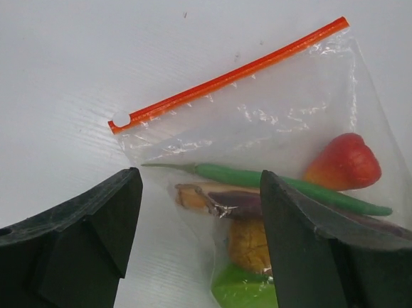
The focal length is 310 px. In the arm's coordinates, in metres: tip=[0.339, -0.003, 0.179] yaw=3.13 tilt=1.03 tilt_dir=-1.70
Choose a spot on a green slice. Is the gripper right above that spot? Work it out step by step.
Green slice: at (240, 290)
Going straight down, the gripper lands at: (175, 178)
Offset right in the picture ≈ 0.056 m
Offset up in the picture ≈ -0.097 m
Picture right, in the arm's axes = (cos(yaw), sin(yaw)) = (cos(3.13), sin(3.13)) = (-1.000, 0.012)
Picture up, in the arm's axes = (-sin(yaw), cos(yaw)) = (-0.012, -1.000)
Move = offset right * picture right + offset up * picture up = 0.056 * (-1.000, 0.012) + (-0.097) * (-0.012, -1.000) = (-0.055, 0.098) m
New position = tip + move = (0.339, -0.003) + (-0.055, 0.098) = (0.284, 0.095) m
Distance to move = sqrt((-0.055)^2 + 0.098^2) = 0.112 m
Lined up (within 0.02 m)? 0.112 >= 0.02, so no
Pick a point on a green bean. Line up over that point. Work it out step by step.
Green bean: at (236, 176)
Going straight down, the gripper lands at: (175, 178)
Offset right in the picture ≈ 0.060 m
Offset up in the picture ≈ 0.003 m
Picture right, in the arm's axes = (cos(yaw), sin(yaw)) = (cos(3.13), sin(3.13)) = (-1.000, 0.012)
Picture up, in the arm's axes = (-sin(yaw), cos(yaw)) = (-0.012, -1.000)
Move = offset right * picture right + offset up * picture up = 0.060 * (-1.000, 0.012) + 0.003 * (-0.012, -1.000) = (-0.060, -0.002) m
New position = tip + move = (0.339, -0.003) + (-0.060, -0.002) = (0.279, -0.005) m
Distance to move = sqrt((-0.060)^2 + (-0.002)^2) = 0.060 m
Already lined up (within 0.02 m)? 0.060 >= 0.02, so no
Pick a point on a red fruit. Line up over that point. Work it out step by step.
Red fruit: at (344, 162)
Going straight down, the gripper lands at: (175, 178)
Offset right in the picture ≈ 0.163 m
Offset up in the picture ≈ 0.016 m
Picture right, in the arm's axes = (cos(yaw), sin(yaw)) = (cos(3.13), sin(3.13)) = (-1.000, 0.012)
Picture up, in the arm's axes = (-sin(yaw), cos(yaw)) = (-0.012, -1.000)
Move = offset right * picture right + offset up * picture up = 0.163 * (-1.000, 0.012) + 0.016 * (-0.012, -1.000) = (-0.163, -0.014) m
New position = tip + move = (0.339, -0.003) + (-0.163, -0.014) = (0.176, -0.017) m
Distance to move = sqrt((-0.163)^2 + (-0.014)^2) = 0.164 m
Already lined up (within 0.02 m)? 0.164 >= 0.02, so no
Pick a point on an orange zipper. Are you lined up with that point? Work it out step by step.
Orange zipper: at (228, 77)
Going straight down, the gripper lands at: (175, 178)
Offset right in the picture ≈ 0.053 m
Offset up in the picture ≈ 0.105 m
Picture right, in the arm's axes = (cos(yaw), sin(yaw)) = (cos(3.13), sin(3.13)) = (-1.000, 0.012)
Picture up, in the arm's axes = (-sin(yaw), cos(yaw)) = (-0.012, -1.000)
Move = offset right * picture right + offset up * picture up = 0.053 * (-1.000, 0.012) + 0.105 * (-0.012, -1.000) = (-0.054, -0.104) m
New position = tip + move = (0.339, -0.003) + (-0.054, -0.104) = (0.285, -0.107) m
Distance to move = sqrt((-0.054)^2 + (-0.104)^2) = 0.117 m
Lined up (within 0.02 m)? 0.117 >= 0.02, so no
